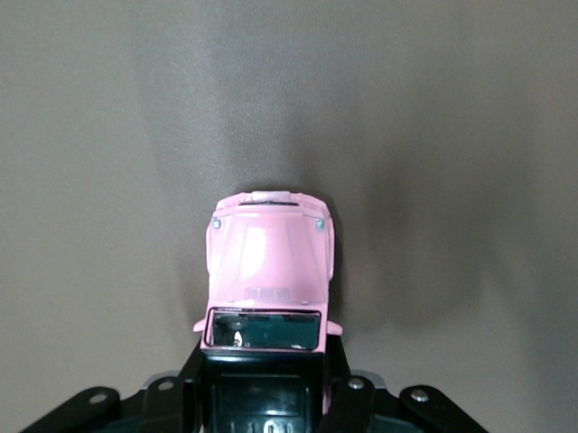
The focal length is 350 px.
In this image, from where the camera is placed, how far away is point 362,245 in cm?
15.9

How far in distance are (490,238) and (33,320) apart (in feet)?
0.74

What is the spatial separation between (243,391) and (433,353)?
9.6 centimetres

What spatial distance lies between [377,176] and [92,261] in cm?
14.0

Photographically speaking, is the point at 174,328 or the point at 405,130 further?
the point at 174,328

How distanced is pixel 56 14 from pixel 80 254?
4.19 inches

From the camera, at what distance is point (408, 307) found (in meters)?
0.16

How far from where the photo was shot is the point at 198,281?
0.17 metres

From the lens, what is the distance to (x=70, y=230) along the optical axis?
166 millimetres

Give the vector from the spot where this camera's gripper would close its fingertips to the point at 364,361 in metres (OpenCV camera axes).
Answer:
(0.046, 0.007, 0.006)

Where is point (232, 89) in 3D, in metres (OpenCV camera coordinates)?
(-0.026, -0.057, 0.151)

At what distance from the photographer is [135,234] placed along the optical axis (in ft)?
0.54

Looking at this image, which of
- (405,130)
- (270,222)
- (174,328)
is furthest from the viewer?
(174,328)

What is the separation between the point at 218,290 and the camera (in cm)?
12.9

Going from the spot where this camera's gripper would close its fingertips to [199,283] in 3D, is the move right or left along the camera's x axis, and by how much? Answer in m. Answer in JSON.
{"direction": "left", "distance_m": 0.034}

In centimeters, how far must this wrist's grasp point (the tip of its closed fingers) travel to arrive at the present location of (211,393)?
4.6

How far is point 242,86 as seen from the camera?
151mm

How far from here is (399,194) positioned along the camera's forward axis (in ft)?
0.50

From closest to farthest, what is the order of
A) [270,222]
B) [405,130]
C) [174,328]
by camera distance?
[270,222], [405,130], [174,328]

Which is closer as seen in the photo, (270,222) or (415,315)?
(270,222)

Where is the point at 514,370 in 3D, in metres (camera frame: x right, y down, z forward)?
(0.107, 0.073, 0.168)

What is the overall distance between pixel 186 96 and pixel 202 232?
6.1 cm

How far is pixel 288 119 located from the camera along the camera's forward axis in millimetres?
152

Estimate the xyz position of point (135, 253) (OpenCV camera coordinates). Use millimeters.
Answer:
(-74, 16, 166)

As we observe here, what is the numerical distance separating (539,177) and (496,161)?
2.1 centimetres

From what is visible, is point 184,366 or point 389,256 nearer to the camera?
point 184,366

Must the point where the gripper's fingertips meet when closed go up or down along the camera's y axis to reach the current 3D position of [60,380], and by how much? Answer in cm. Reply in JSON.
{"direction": "down", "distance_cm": 2.1}
